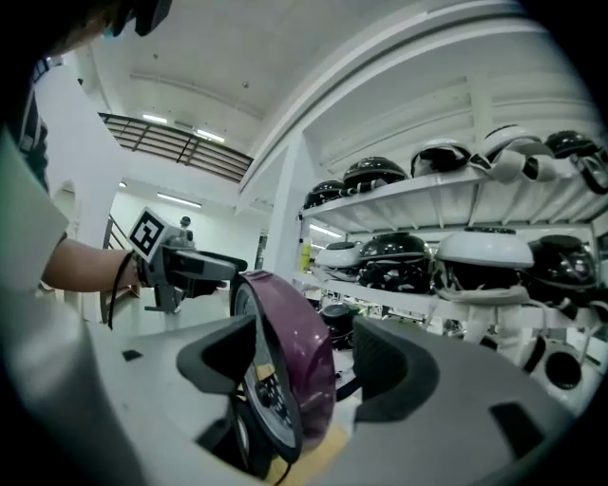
how far is pixel (235, 176) from pixel (319, 273) in real life
Tell me briefly.
The vector from pixel (319, 273) to pixel (235, 176) has a length of 141.2 in.

At what distance from the camera does pixel (251, 226) appear? Tell me briefly.
Measured from the camera, pixel (251, 226) is 178.8 in away.

Tell me the distance from the viewpoint to pixel (325, 223). Tell me briefly.
Pixel (325, 223) lies at roughly 43.5 in from the camera.

